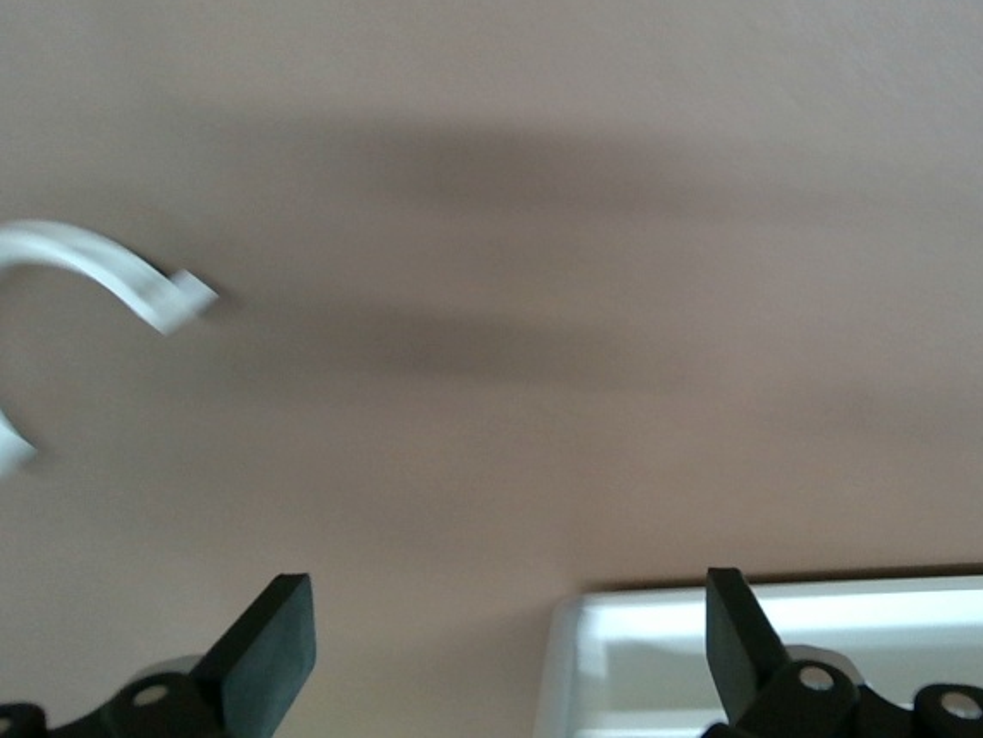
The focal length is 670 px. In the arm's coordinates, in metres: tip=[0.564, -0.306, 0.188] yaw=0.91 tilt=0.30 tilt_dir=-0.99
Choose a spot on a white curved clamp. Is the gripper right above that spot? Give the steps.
White curved clamp: at (165, 300)
Going straight down, the gripper lands at: (571, 317)
Error right in the picture ≈ -0.213 m
Error up in the picture ≈ 0.010 m
Picture right, in the arm's axes = (cos(yaw), sin(yaw)) = (cos(0.91), sin(0.91)) = (0.614, 0.790)
Picture up, in the arm's axes = (-sin(yaw), cos(yaw)) = (-0.790, 0.614)
Move = error right × picture right + error up × picture up = -0.213 × (0.614, 0.790) + 0.010 × (-0.790, 0.614) = (-0.139, -0.162) m
Target = tip + move = (0.564, -0.306) + (-0.139, -0.162) = (0.425, -0.468) m
Length of the move = √((-0.139)² + (-0.162)²) = 0.213 m
Lined up (within 0.02 m)? 0.213 ≥ 0.02, so no
